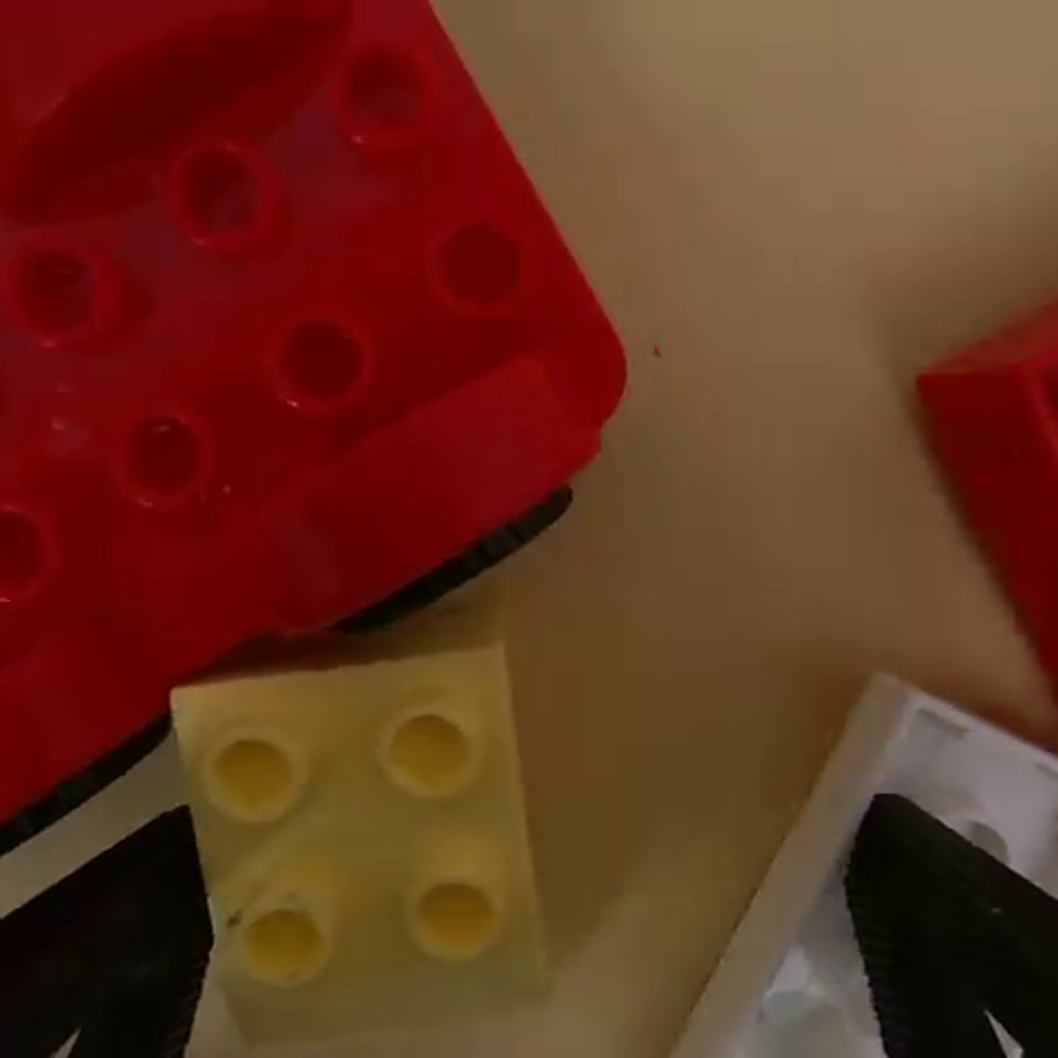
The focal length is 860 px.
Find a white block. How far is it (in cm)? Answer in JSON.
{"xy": [785, 997], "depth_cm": 9.9}
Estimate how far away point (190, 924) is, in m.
0.087
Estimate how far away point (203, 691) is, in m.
0.079
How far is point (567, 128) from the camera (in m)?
0.095
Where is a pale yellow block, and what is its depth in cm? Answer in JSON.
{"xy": [353, 781], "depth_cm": 8.0}
